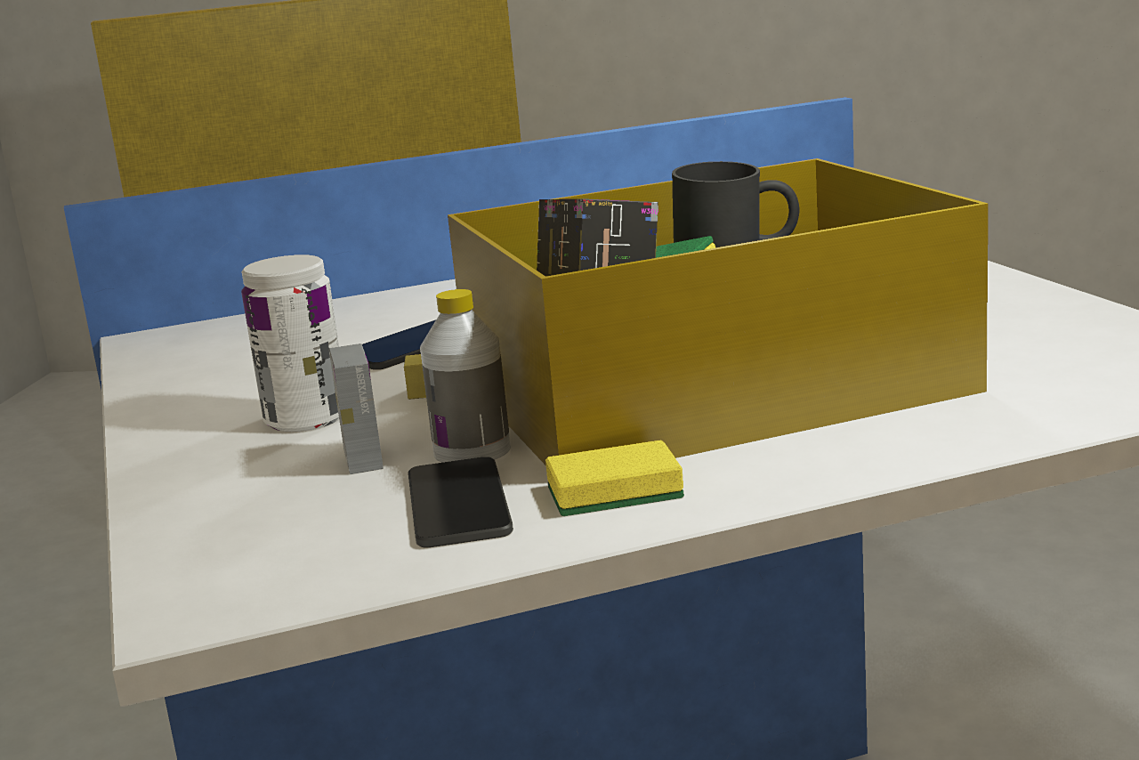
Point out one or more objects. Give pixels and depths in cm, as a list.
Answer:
- box (356, 408): 116.0 cm
- sponge (614, 478): 105.2 cm

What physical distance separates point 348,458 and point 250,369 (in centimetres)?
36.8

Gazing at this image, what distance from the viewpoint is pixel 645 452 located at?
109.3 centimetres

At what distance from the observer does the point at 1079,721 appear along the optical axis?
2.28 metres

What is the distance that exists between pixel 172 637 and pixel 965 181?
3.53 metres

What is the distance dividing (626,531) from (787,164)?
0.56 metres

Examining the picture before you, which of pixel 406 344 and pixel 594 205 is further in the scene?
pixel 406 344

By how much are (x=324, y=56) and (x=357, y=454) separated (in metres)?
1.95

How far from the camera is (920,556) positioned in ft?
9.46

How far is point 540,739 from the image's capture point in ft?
6.68

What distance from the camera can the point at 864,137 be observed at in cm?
406.9

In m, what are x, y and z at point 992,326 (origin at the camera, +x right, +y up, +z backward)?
(0.431, 0.055, -1.410)

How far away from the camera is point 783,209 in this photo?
144.7 centimetres

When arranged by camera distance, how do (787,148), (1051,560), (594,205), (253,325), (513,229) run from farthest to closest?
(1051,560), (787,148), (513,229), (253,325), (594,205)

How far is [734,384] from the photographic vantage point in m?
1.15

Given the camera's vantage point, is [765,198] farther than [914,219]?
Yes

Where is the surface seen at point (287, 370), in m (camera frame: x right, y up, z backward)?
(-0.257, 0.009, -1.266)

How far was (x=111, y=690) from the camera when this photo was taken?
2.65 m
